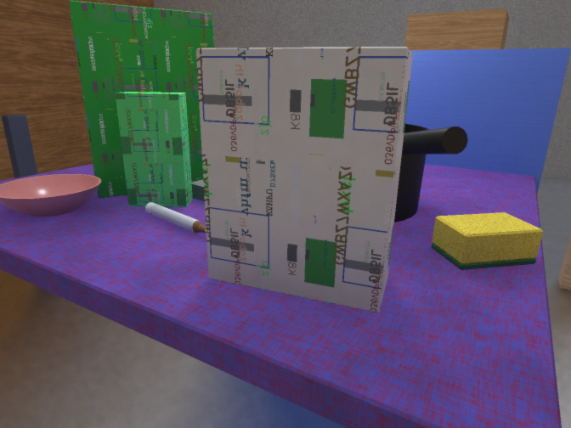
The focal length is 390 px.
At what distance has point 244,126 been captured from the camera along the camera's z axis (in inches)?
12.18

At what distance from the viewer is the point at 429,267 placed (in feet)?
1.30

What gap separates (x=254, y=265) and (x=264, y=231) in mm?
35

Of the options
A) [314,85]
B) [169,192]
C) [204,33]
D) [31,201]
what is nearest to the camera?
[314,85]

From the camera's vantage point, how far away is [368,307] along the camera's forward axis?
320 mm

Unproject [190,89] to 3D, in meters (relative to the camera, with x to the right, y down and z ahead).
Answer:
(-0.149, -0.196, 0.619)

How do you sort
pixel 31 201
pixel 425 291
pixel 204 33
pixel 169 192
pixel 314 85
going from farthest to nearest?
1. pixel 204 33
2. pixel 169 192
3. pixel 31 201
4. pixel 425 291
5. pixel 314 85

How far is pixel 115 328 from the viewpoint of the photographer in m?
1.32

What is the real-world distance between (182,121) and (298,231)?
301mm

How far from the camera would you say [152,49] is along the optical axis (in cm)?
57.8

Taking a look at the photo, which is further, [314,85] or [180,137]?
[180,137]

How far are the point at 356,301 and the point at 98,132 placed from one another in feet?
1.51

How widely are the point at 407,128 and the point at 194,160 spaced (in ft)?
1.14

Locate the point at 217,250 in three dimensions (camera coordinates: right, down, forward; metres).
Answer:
(-0.061, 0.034, 0.355)

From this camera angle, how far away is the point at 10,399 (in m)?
1.02

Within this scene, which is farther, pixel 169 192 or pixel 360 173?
pixel 169 192

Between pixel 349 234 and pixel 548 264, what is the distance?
6.307 ft

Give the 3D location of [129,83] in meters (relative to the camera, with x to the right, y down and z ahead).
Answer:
(-0.228, -0.191, 0.577)

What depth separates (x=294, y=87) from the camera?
0.29m

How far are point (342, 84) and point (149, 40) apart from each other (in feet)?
1.36

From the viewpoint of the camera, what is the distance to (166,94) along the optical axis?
519mm

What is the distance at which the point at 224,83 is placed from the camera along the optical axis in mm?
304
